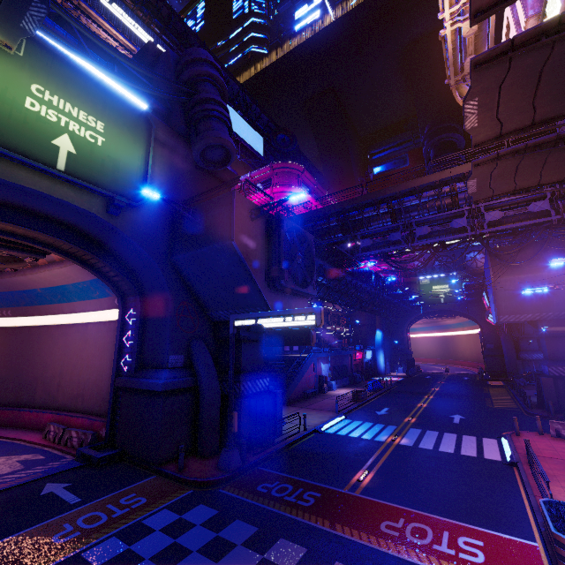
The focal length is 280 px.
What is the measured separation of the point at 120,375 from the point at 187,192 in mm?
12242

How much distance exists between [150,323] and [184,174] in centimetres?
962

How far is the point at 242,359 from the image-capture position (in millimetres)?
17281

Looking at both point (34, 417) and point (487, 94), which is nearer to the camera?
point (487, 94)

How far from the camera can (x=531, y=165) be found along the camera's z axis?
11562 mm

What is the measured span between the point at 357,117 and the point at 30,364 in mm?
87960

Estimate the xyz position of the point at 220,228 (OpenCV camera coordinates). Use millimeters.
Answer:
(-3165, -2761, 14367)

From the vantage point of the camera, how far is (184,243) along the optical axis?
1584cm

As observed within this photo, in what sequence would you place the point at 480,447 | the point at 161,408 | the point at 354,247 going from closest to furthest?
the point at 161,408, the point at 480,447, the point at 354,247

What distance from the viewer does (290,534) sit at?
29.3 feet

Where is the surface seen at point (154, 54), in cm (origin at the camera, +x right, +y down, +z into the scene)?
(-937, -1665, 2061)

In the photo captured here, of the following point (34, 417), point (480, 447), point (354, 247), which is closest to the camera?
point (480, 447)

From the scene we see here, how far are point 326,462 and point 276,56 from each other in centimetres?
9478

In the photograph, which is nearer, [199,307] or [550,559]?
[550,559]

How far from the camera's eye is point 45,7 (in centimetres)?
845

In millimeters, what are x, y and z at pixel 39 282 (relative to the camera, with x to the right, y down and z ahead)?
(-18066, 33, 20984)

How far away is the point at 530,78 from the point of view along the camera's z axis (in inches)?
304

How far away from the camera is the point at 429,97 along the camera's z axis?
62906 mm

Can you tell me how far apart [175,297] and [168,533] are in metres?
10.5

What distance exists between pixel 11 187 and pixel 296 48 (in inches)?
3266

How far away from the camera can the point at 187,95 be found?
17.5 m

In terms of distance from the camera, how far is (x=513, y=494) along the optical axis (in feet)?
36.1

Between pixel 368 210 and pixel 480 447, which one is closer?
pixel 480 447
